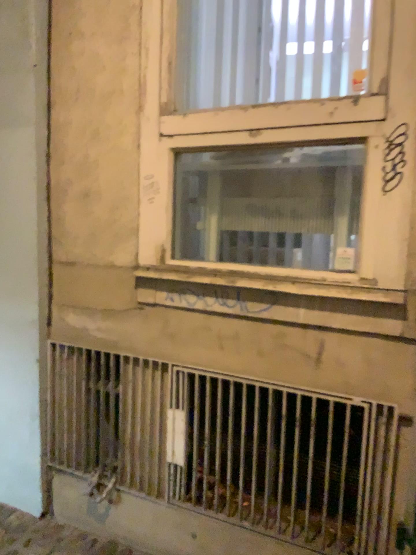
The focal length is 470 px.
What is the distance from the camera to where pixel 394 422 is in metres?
1.54

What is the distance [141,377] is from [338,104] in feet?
4.32

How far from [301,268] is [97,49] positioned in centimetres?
125

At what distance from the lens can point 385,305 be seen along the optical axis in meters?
1.48

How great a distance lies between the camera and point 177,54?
1.81 meters

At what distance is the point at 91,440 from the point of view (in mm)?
2154

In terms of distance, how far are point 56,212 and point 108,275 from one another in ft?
1.32

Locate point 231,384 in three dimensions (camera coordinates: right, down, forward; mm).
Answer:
(108, 491, 2037)

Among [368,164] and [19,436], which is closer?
[368,164]

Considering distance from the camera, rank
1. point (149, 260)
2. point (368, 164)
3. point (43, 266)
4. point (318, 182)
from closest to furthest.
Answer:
point (368, 164) < point (318, 182) < point (149, 260) < point (43, 266)

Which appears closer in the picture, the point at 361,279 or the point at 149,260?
the point at 361,279

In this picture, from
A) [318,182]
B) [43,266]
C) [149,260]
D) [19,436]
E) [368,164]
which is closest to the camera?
[368,164]

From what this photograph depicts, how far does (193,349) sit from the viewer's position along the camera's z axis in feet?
6.07

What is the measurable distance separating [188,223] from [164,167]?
0.43 metres

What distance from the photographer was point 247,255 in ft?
6.23

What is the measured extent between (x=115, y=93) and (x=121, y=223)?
0.54 metres

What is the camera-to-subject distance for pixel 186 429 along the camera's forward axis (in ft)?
6.21

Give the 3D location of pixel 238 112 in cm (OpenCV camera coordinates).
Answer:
(11, -56, 165)

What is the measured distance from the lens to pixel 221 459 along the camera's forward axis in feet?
6.56

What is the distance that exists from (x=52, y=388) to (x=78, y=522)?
650 mm

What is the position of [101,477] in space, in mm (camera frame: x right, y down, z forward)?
(-481, 939, 2127)

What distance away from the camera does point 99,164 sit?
1.99 meters

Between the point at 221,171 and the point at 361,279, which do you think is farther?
the point at 221,171
